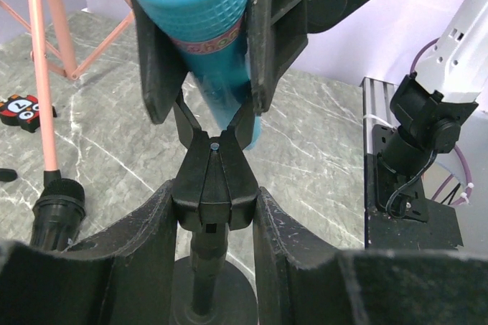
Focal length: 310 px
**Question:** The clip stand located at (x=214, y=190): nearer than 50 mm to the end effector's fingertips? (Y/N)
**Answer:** Y

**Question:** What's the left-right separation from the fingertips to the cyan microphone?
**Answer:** 6 mm to the left

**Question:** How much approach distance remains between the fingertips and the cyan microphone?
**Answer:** ~21 mm

